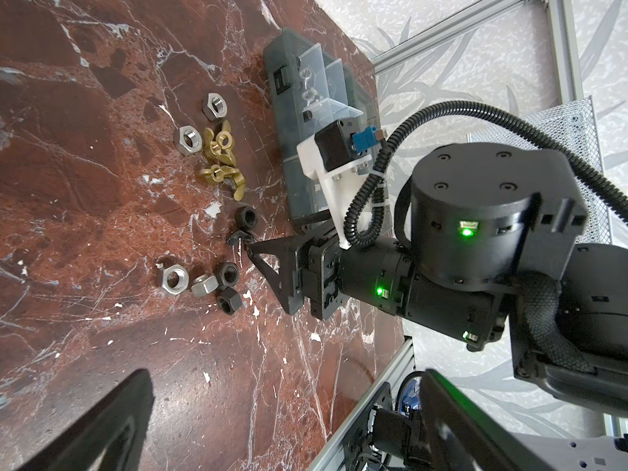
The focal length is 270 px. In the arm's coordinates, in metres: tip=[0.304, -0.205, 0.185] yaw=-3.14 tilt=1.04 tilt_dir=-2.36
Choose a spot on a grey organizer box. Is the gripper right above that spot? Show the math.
Grey organizer box: at (291, 53)
Going straight down, the gripper lands at: (109, 335)
Gap right in the image ≈ 0.150 m
Gap up in the image ≈ 0.308 m
Image right, in the arm's axes = (cos(yaw), sin(yaw)) = (cos(-3.14), sin(-3.14)) = (-1.000, -0.002)
Image up, in the arm's axes = (-sin(yaw), cos(yaw)) = (0.002, -1.000)
Move = gap right · image right + gap up · image up = 0.150 · (-1.000, -0.002) + 0.308 · (0.002, -1.000) = (-0.149, -0.308) m
New position = tip + move = (0.304, -0.205) + (-0.149, -0.308) = (0.155, -0.513) m
Length of the move = √((-0.149)² + (-0.308)²) = 0.342 m
Lined up (within 0.02 m)? 0.342 ≥ 0.02, so no
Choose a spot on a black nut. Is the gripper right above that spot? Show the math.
Black nut: at (228, 300)
Going straight down, the gripper lands at: (109, 335)
Gap right in the image ≈ 0.093 m
Gap up in the image ≈ 0.022 m
Image right, in the arm's axes = (cos(yaw), sin(yaw)) = (cos(-3.14), sin(-3.14)) = (-1.000, -0.002)
Image up, in the arm's axes = (-sin(yaw), cos(yaw)) = (0.002, -1.000)
Move = gap right · image right + gap up · image up = 0.093 · (-1.000, -0.002) + 0.022 · (0.002, -1.000) = (-0.093, -0.022) m
New position = tip + move = (0.304, -0.205) + (-0.093, -0.022) = (0.211, -0.227) m
Length of the move = √((-0.093)² + (-0.022)²) = 0.096 m
Lined up (within 0.02 m)? 0.096 ≥ 0.02, so no
